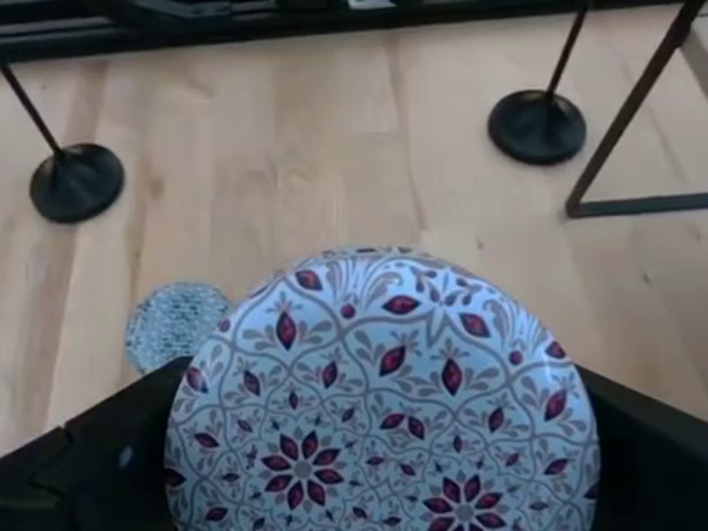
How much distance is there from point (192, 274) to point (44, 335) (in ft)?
0.327

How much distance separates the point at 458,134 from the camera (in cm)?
42.6

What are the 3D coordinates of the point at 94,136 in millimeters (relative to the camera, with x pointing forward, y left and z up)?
(424, 203, 100)

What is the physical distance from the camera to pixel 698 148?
419mm

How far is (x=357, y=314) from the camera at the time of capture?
2.96 inches

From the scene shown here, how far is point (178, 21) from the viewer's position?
0.460 metres

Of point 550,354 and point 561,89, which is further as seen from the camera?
point 561,89

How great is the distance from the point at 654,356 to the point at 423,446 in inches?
12.20

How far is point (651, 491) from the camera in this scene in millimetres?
75

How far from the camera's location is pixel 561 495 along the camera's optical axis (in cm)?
7.7

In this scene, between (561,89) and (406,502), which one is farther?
(561,89)

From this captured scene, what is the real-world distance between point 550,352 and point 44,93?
49.3cm

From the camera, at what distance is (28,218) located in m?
0.383

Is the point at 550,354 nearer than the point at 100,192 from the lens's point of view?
Yes

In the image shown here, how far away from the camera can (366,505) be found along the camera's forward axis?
0.250ft

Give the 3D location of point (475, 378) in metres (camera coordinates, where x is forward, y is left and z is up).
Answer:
(0.076, -0.016, -0.015)

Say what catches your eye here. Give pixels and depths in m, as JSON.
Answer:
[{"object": "patterned lid", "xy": [390, 383], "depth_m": 0.075}, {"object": "patterned plate", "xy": [183, 486], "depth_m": 0.077}]

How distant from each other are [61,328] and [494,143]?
0.324m
